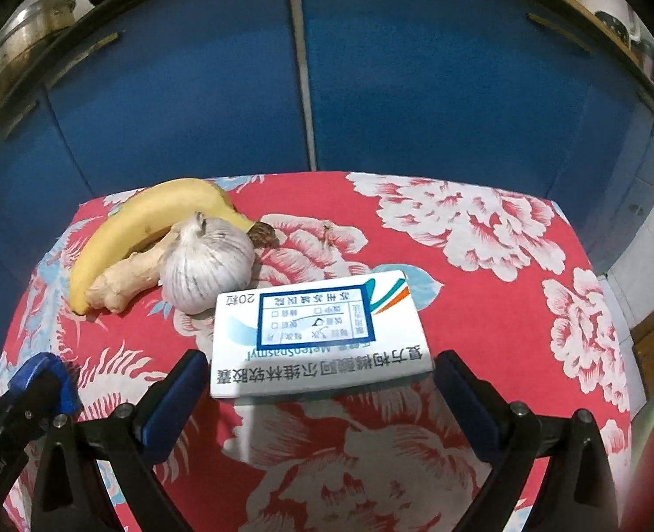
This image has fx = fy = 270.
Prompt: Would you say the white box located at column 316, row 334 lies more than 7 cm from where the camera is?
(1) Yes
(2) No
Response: (1) Yes

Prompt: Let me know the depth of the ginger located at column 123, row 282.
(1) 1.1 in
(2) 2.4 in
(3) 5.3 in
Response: (3) 5.3 in

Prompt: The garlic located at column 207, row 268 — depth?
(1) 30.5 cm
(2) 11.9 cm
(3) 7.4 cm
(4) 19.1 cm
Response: (2) 11.9 cm

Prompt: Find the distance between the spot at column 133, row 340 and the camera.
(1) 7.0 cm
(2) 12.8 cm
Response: (2) 12.8 cm

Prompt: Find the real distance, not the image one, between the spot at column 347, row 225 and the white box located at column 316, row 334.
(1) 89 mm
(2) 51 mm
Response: (1) 89 mm

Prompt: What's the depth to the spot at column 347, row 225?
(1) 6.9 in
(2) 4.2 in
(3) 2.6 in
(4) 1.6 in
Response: (1) 6.9 in

